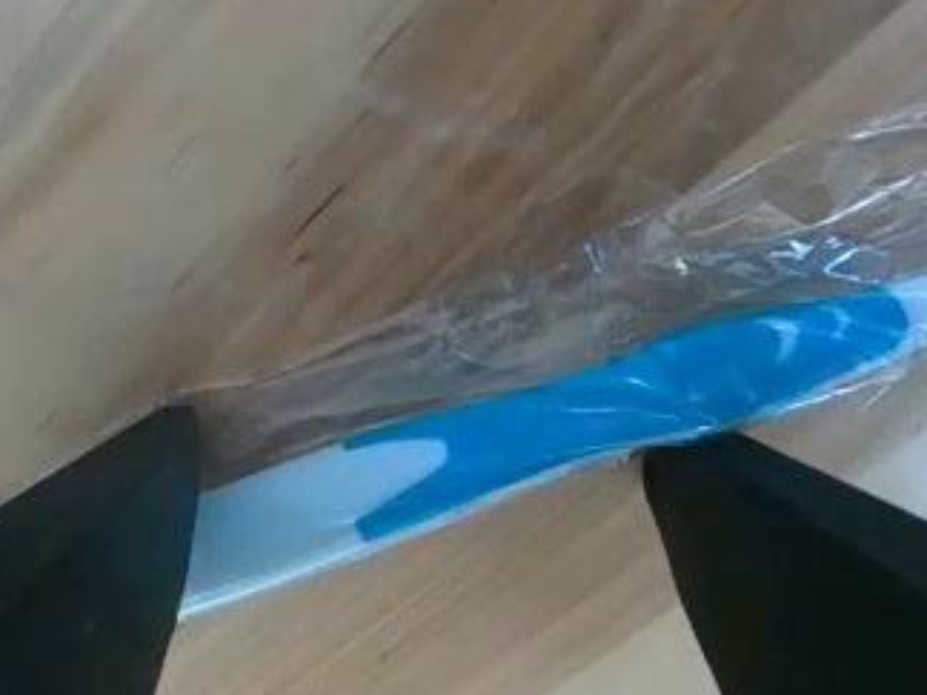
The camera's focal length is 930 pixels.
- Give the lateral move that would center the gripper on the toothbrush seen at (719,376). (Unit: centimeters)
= 2.8 right
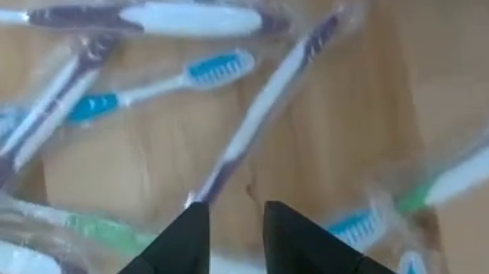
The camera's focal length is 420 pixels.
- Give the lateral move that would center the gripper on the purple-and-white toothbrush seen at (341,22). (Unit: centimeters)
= 5.3 right
